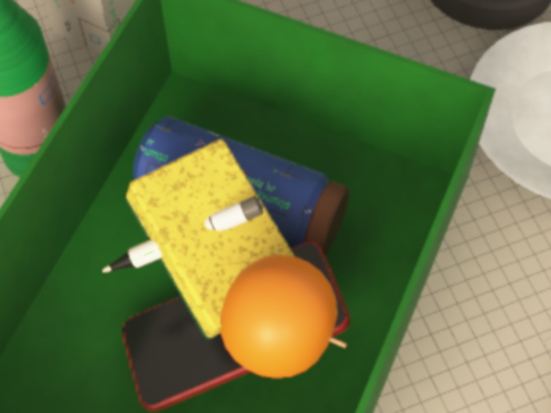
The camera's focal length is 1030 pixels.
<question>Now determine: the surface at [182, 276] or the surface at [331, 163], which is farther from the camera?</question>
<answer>the surface at [331, 163]</answer>
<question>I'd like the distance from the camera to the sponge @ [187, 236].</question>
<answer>67.1 cm</answer>
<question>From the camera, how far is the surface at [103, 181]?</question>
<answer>79.6 cm</answer>
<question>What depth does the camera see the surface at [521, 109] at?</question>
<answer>82.8 cm</answer>
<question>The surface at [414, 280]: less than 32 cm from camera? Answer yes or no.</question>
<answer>no</answer>
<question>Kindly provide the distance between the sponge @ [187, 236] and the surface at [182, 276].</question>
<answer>2.6 cm</answer>
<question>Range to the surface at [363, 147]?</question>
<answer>81.3 cm</answer>
